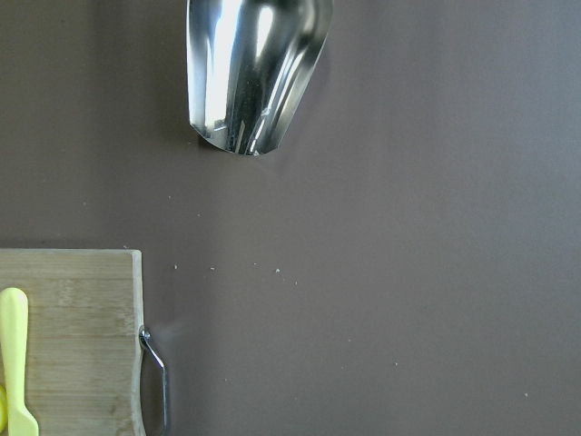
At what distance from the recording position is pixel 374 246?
329 millimetres

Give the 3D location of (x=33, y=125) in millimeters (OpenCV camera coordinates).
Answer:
(-200, -70, 324)

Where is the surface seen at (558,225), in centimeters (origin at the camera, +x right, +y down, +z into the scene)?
(20.8, 0.7, 32.6)

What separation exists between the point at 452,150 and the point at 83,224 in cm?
29.3

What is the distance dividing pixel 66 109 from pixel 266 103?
0.516 feet

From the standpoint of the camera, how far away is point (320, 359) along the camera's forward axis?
1.107 ft

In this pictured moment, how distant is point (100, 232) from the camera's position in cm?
33.1

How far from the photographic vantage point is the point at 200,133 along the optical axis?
1.003 feet

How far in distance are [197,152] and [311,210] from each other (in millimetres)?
99

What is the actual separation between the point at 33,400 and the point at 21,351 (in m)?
0.042

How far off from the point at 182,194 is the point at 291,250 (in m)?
0.096

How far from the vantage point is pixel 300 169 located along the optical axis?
1.065 feet

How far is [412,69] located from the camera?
1.040ft

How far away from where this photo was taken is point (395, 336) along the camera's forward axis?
1.100 feet

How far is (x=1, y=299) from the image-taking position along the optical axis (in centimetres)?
31.1

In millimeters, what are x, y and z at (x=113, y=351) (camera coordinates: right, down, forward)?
(-136, 103, 322)

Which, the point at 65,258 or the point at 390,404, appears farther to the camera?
the point at 390,404

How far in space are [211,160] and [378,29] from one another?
0.524ft

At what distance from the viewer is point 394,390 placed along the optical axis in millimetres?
339
